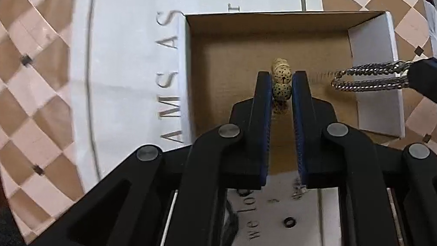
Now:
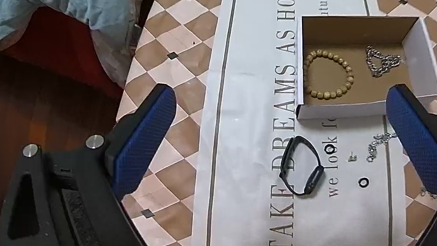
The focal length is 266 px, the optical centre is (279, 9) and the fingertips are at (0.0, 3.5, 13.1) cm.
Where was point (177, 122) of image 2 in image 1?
[51, 160]
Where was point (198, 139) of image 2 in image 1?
[77, 180]
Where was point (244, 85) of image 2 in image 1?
[117, 106]
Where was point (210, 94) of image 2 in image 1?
[77, 120]
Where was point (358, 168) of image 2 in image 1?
[281, 207]
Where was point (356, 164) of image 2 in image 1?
[279, 203]
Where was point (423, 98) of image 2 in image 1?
[376, 133]
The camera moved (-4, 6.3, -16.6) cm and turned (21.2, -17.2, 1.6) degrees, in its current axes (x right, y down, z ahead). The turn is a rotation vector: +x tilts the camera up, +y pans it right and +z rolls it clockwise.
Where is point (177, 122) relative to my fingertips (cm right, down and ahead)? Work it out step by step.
Same point in image 1: (51, 160)
Lens distortion: too large to triangulate
Depth: about 32.0 cm
Right of the camera: about -13.9 cm
Down from the camera: about 15.3 cm
Offset = (right, down, depth) - fingertips = (-13.9, 15.3, 32.0) - (0.0, 3.5, 13.1) = (-13.9, 11.8, 18.9) cm
Between the fingers? no
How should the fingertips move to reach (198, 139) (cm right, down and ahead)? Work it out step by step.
Same point in image 1: (77, 180)
Lens distortion: too large to triangulate
Depth: about 30.7 cm
Right of the camera: about -10.6 cm
Down from the camera: about 17.0 cm
Offset = (right, down, depth) - fingertips = (-10.6, 17.0, 30.7) - (0.0, 3.5, 13.1) = (-10.6, 13.5, 17.6) cm
Between the fingers? no
